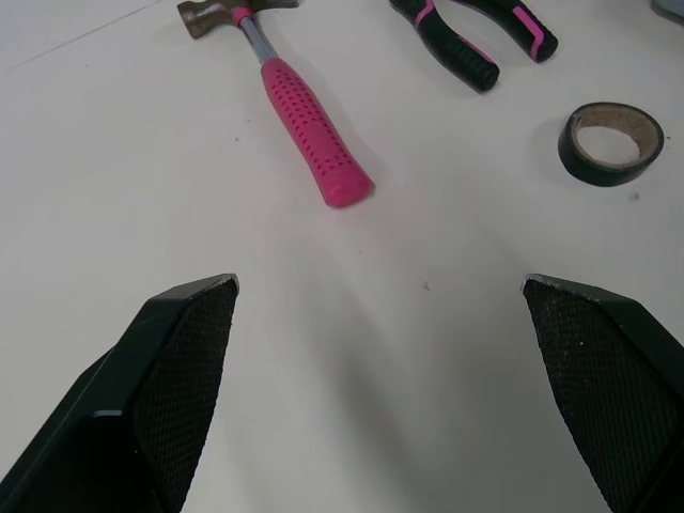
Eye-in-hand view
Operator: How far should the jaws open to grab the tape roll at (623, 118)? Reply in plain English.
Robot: The breadth of the tape roll at (623, 118) is about 3.9 cm.
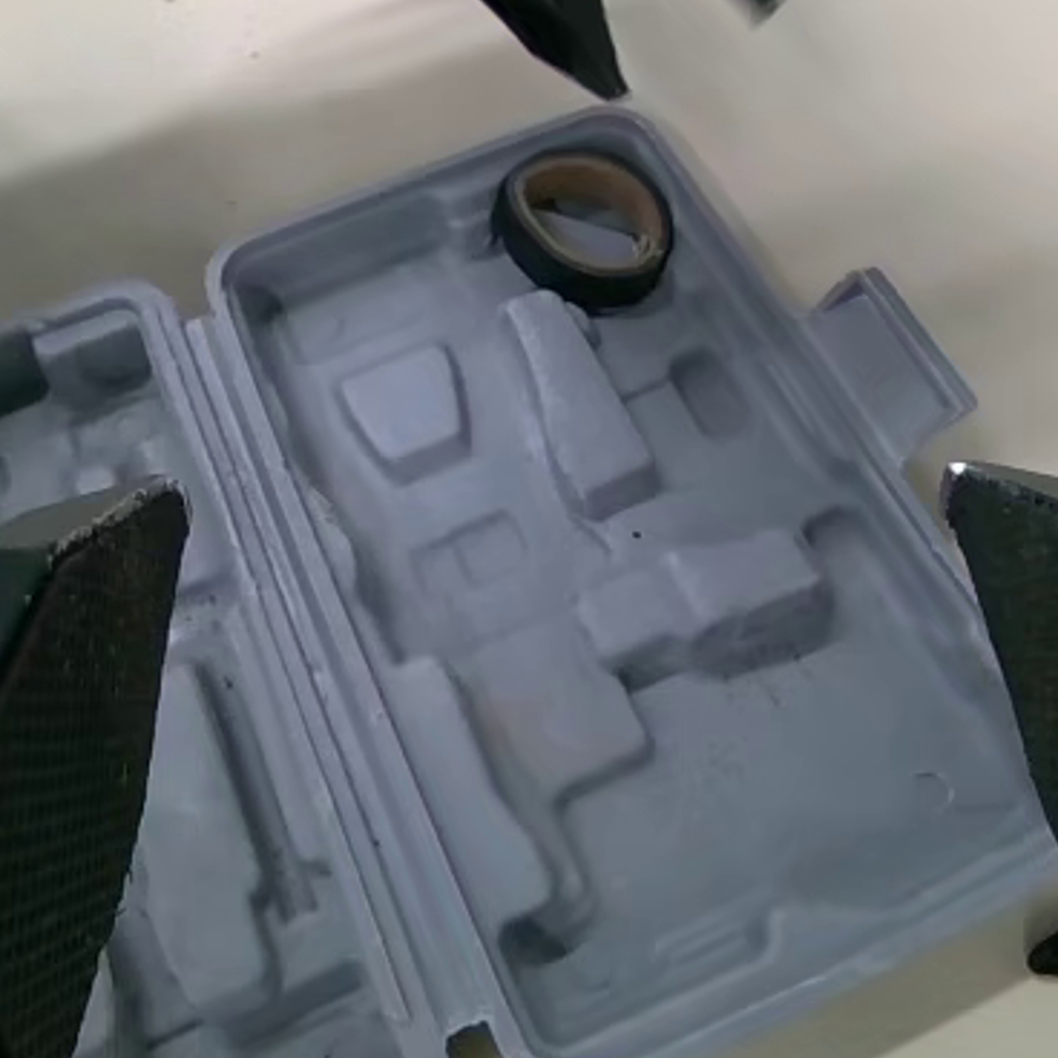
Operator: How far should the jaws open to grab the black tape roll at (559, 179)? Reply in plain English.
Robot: The breadth of the black tape roll at (559, 179) is about 4.5 cm.
